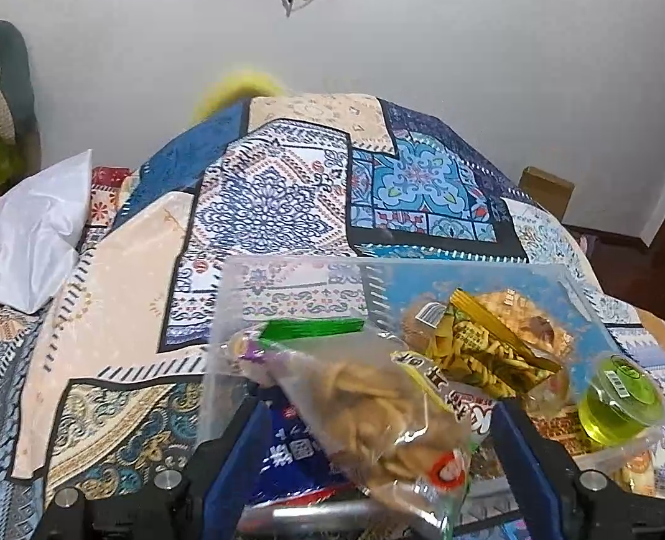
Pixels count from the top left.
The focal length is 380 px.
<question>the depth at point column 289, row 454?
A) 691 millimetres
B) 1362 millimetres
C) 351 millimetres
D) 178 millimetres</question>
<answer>D</answer>
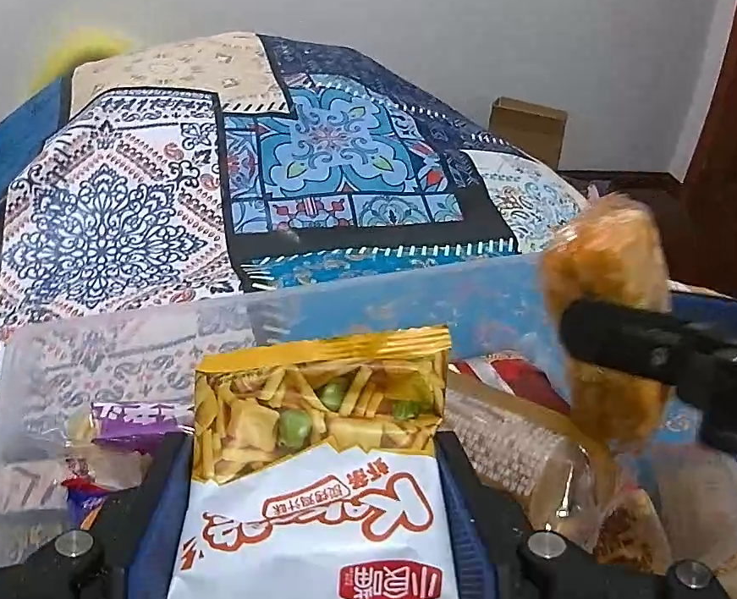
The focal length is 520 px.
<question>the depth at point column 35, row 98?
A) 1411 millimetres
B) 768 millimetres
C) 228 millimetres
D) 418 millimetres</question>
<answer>D</answer>
